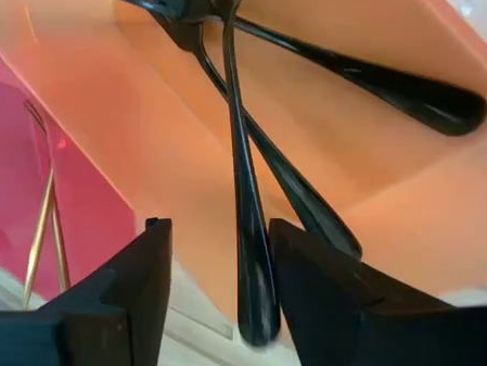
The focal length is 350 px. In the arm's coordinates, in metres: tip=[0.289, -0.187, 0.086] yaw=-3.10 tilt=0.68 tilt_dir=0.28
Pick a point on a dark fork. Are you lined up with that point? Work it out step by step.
Dark fork: at (448, 108)
Where the gripper would land if it went straight down: (294, 176)
Error right in the picture ≈ 0.041 m
Error up in the picture ≈ 0.028 m
Picture right, in the arm's axes = (cos(yaw), sin(yaw)) = (cos(-3.10), sin(-3.10)) = (-0.999, -0.042)
Picture up, in the arm's axes = (-sin(yaw), cos(yaw)) = (0.042, -0.999)
Move = error right × picture right + error up × picture up = 0.041 × (-0.999, -0.042) + 0.028 × (0.042, -0.999) = (-0.040, -0.030) m
Target = tip + move = (0.289, -0.187) + (-0.040, -0.030) = (0.249, -0.217) m
Distance to move = √((-0.040)² + (-0.030)²) = 0.050 m
Lined up (within 0.02 m)? 0.050 ≥ 0.02, so no
